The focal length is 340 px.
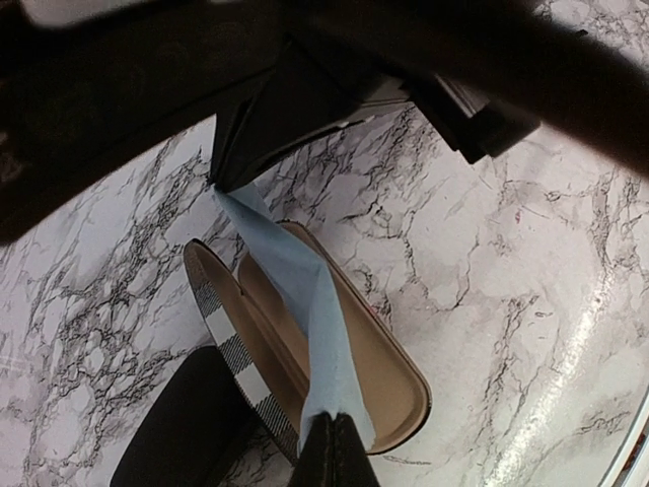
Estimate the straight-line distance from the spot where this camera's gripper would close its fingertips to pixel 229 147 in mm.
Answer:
96

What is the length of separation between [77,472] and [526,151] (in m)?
0.48

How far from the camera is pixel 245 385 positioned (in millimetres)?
139

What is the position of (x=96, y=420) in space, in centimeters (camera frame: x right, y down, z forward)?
(-20.6, 14.9, 22.9)

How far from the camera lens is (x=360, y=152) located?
0.27m

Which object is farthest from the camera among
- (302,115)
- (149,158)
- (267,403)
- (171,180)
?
(149,158)

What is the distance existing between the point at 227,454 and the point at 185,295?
0.13 metres

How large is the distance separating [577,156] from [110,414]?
0.44 m

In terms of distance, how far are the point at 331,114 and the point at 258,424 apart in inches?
7.68

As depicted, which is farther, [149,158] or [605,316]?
[149,158]

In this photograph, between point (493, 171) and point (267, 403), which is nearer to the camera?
point (267, 403)

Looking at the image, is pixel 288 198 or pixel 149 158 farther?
pixel 149 158

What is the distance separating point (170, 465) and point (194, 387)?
55mm

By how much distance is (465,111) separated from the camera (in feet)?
0.21

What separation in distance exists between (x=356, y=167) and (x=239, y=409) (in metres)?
0.19

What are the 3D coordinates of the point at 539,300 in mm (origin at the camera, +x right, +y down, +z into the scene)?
(135, 32, 192)

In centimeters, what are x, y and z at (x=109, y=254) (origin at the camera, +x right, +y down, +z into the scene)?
(-22.2, 0.3, 29.4)

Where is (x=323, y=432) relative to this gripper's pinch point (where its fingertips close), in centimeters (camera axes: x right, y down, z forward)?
(-0.3, -0.6, -1.3)

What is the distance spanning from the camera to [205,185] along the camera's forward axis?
0.29 meters

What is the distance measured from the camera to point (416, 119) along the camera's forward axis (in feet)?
0.88

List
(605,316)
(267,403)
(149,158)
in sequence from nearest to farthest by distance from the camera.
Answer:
(267,403) → (605,316) → (149,158)

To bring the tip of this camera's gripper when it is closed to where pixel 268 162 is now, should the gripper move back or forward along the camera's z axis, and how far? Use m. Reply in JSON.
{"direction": "forward", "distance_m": 0.031}

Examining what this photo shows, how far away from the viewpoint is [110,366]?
246 mm

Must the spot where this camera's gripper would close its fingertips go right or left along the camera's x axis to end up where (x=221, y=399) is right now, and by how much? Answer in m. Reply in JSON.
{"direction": "left", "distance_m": 0.064}

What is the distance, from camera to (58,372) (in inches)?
10.11

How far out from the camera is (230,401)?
0.587 ft

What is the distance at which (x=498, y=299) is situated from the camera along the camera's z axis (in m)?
0.20
